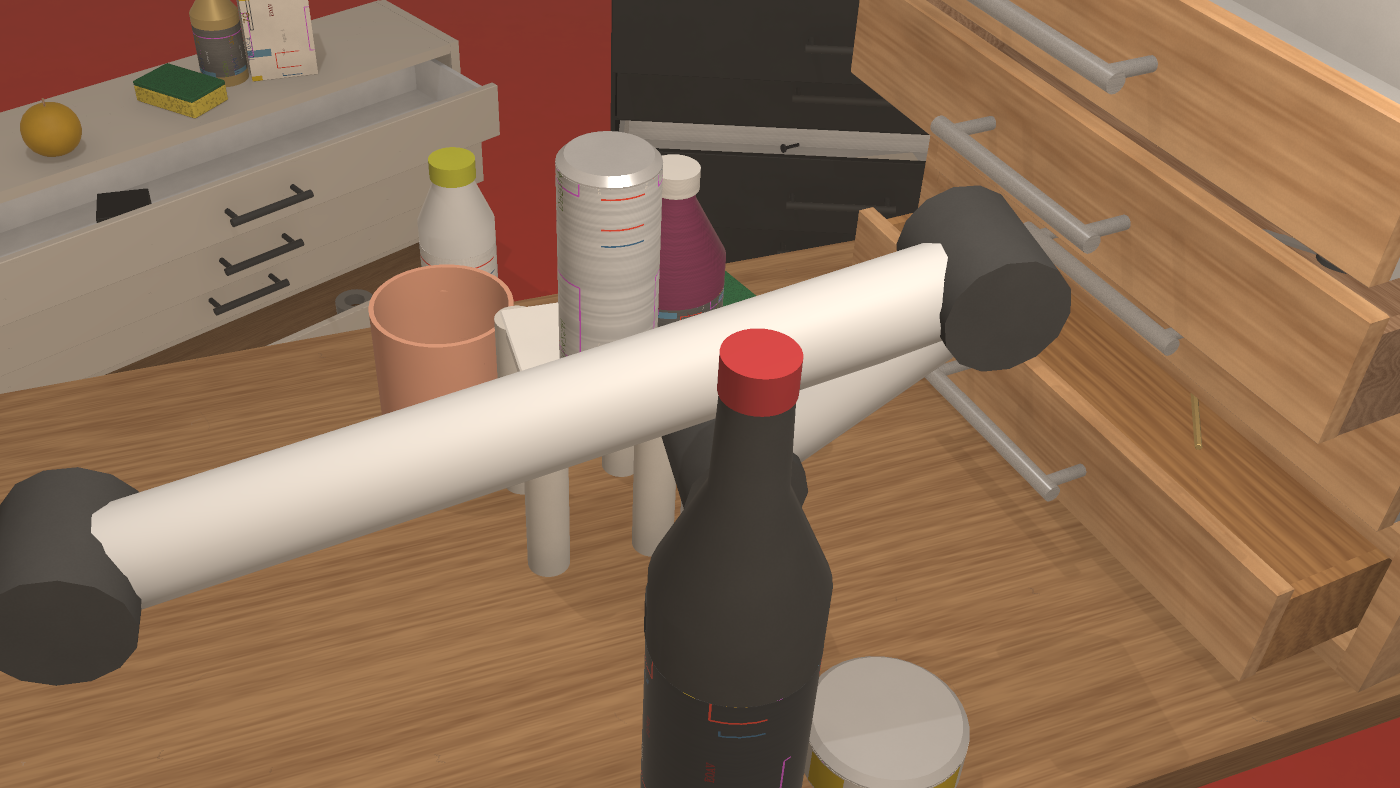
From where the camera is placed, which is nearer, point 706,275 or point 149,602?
point 149,602

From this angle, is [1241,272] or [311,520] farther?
[1241,272]

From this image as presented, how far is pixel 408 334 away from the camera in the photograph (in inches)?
34.55

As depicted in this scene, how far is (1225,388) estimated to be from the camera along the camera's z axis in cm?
78.7

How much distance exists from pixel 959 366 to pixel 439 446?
1.372 feet

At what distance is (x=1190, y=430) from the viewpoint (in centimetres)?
91.3

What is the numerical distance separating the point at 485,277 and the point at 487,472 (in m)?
0.283

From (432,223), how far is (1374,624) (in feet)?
1.996

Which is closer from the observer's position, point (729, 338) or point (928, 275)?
point (729, 338)

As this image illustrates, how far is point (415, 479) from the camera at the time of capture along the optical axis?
1.928ft

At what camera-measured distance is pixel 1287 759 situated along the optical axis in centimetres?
172.8

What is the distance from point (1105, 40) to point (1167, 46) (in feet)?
0.135

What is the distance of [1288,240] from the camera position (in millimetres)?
757

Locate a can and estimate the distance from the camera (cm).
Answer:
(885,727), 69.3 cm

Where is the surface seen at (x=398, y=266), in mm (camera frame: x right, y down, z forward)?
(-500, -211, 2278)

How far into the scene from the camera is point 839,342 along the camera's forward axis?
623mm

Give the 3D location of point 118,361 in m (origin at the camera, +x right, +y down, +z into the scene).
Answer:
(-0.798, -0.045, 1.887)

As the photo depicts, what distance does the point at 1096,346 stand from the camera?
982 millimetres
